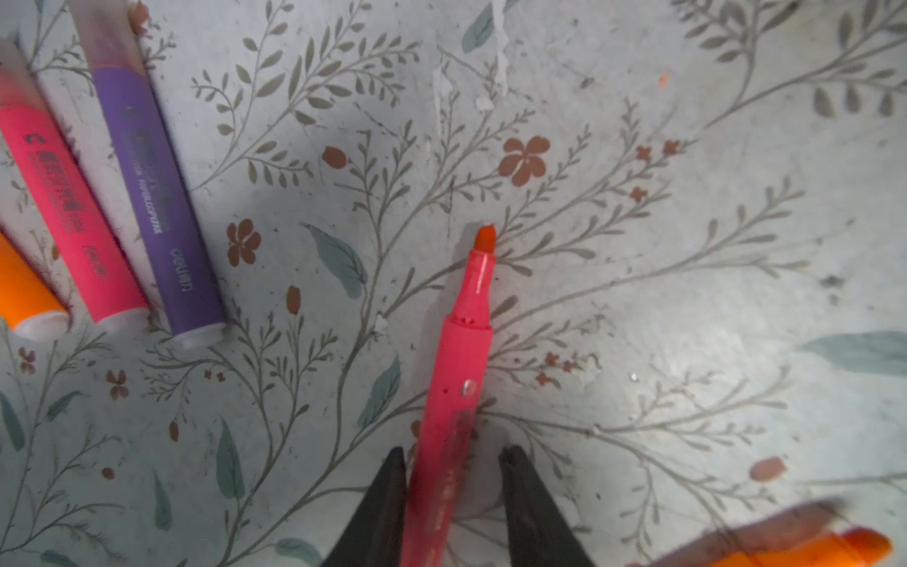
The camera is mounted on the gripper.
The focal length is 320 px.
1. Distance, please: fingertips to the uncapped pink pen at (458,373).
The separation between the fingertips and the uncapped pink pen at (458,373) measures 29 mm.
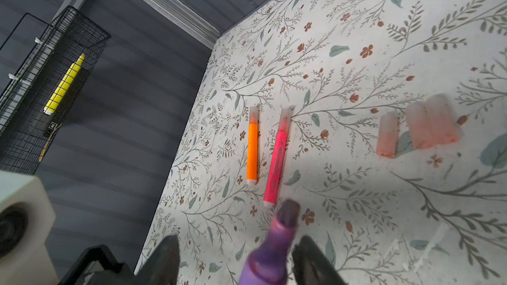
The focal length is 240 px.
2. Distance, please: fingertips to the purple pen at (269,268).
The separation between the fingertips and the purple pen at (269,268) measures 18 mm.
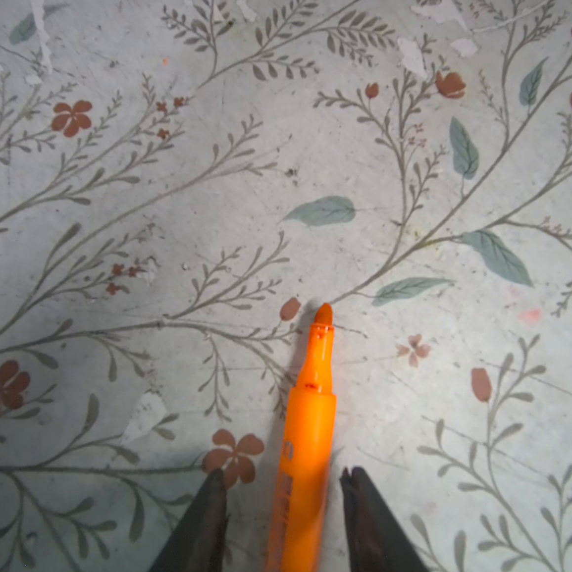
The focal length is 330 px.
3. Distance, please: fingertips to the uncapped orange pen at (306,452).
The separation between the fingertips and the uncapped orange pen at (306,452) measures 12 mm.
